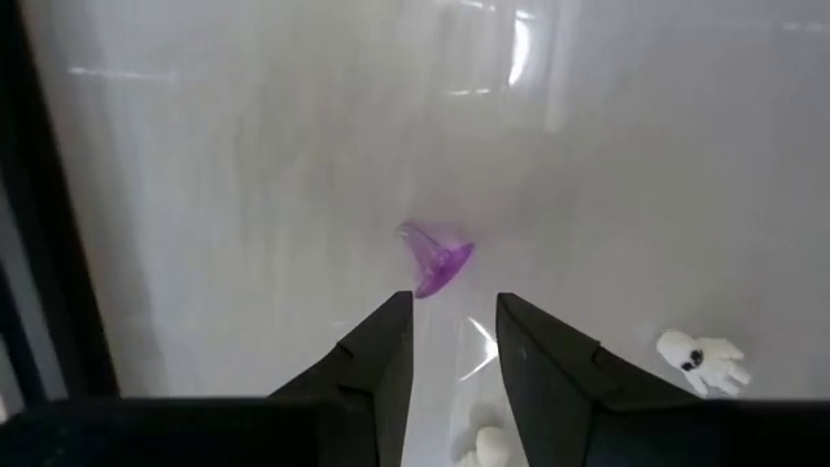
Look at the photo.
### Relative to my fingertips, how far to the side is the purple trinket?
0.4 cm to the left

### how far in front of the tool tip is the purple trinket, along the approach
About 2.9 cm

